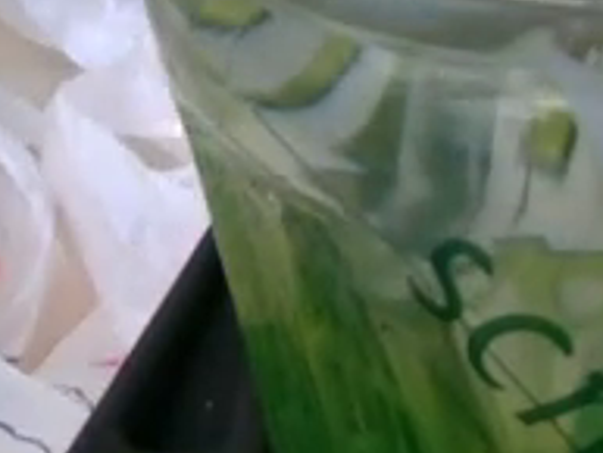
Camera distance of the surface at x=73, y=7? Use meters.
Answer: Estimated at 0.436 m.
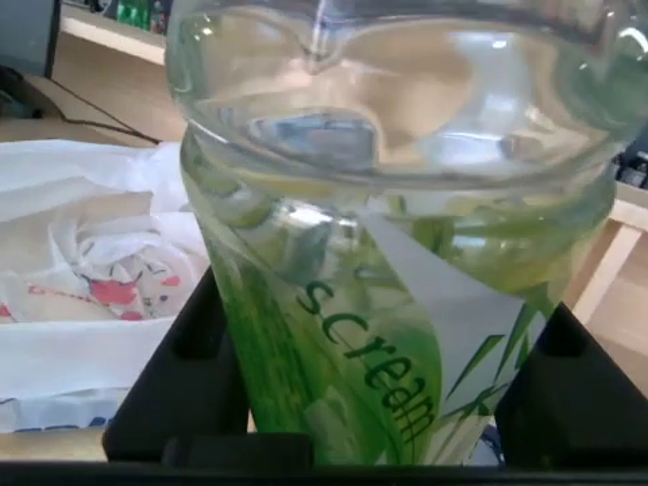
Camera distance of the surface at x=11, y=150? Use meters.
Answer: Estimated at 0.351 m.
